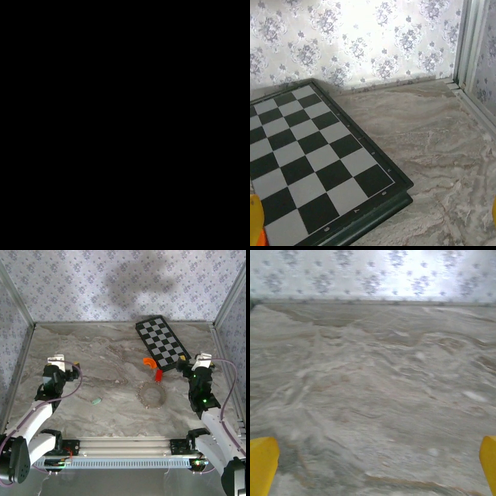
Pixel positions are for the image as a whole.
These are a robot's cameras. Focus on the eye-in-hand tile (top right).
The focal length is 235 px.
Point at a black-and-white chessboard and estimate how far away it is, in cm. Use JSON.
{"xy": [309, 164], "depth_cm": 34.1}
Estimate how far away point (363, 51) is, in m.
0.53
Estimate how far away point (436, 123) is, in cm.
45.0
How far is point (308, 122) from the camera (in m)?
0.42
